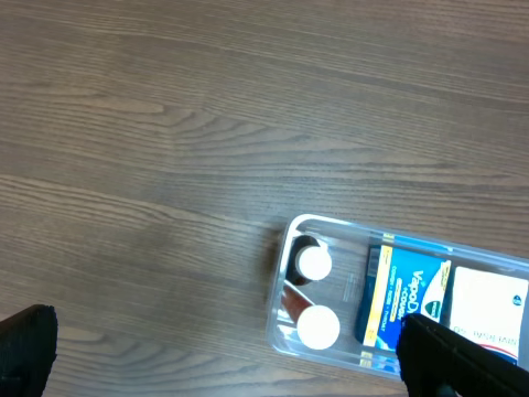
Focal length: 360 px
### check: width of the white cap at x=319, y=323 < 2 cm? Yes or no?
no

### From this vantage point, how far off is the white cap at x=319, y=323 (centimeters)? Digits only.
28.6

